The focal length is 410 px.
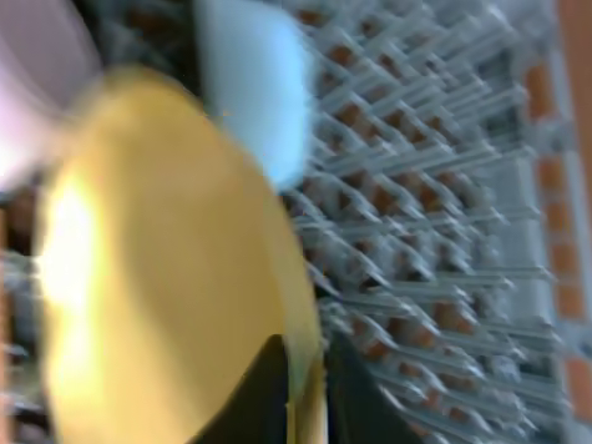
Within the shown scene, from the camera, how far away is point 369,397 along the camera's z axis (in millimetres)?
67

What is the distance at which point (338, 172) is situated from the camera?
343 mm

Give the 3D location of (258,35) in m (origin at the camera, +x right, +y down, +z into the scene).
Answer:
(-0.019, -0.094, 0.203)

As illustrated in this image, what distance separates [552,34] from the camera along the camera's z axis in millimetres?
367

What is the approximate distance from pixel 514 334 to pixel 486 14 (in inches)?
12.73

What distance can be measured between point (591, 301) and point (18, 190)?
45.2 cm

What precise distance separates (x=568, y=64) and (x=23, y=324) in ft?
2.029

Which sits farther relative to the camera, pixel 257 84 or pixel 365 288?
pixel 365 288

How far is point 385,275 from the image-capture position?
1.166 feet

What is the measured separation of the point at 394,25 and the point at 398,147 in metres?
0.111

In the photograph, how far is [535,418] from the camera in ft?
1.319

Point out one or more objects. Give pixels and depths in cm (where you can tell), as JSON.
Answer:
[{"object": "yellow plate", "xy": [153, 271]}, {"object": "light blue bowl", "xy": [253, 82], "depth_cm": 20.8}]

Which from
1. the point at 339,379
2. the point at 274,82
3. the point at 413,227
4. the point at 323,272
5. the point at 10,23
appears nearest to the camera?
the point at 339,379

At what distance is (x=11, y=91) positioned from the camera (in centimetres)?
15.1

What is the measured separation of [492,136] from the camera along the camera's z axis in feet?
1.355

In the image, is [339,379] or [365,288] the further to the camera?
[365,288]

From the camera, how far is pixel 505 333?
1.326 feet

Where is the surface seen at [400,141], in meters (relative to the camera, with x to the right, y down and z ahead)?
(0.099, -0.076, 0.381)
